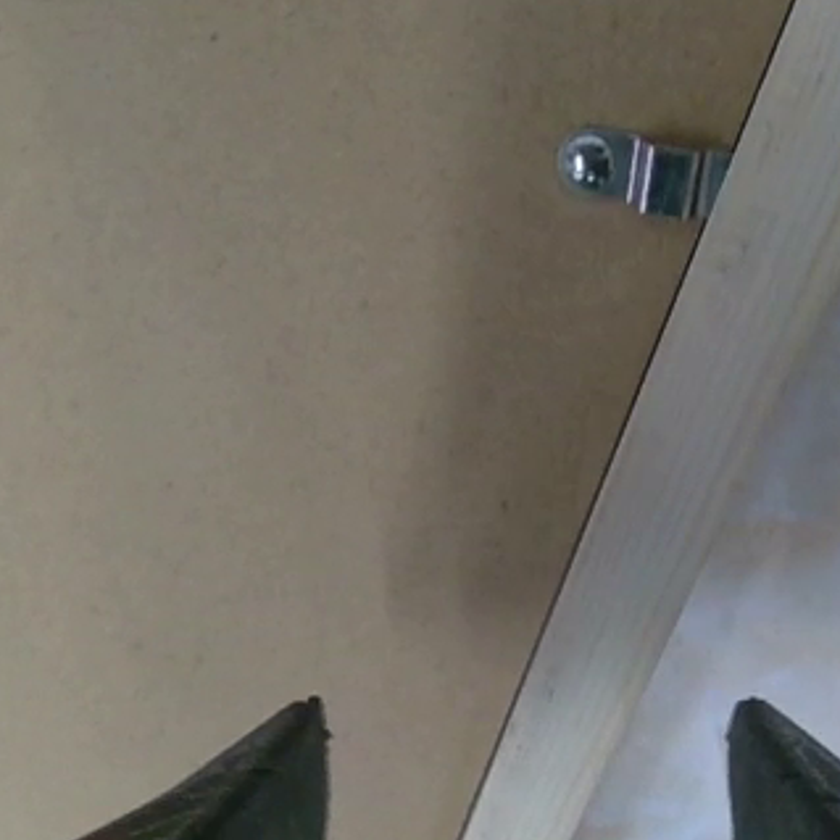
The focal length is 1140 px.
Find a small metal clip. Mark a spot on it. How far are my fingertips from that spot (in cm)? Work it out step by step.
Where the fingertips would meet: at (528, 718), depth ≈ 14.9 cm
Small metal clip: at (662, 177), depth ≈ 13.1 cm
Ahead = object depth - fingertip depth = 13.1 - 14.9 = -1.8 cm
Right of the fingertips ≈ 1.6 cm
Down from the fingertips ≈ -6.5 cm
Total distance = sqrt(ahead^2 + right^2 + down^2) = sqrt((-1.8)^2 + 1.6^2 + (-6.5)^2) = 6.9 cm
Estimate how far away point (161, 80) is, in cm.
13.7
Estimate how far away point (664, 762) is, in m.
0.187
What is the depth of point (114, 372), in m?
0.159
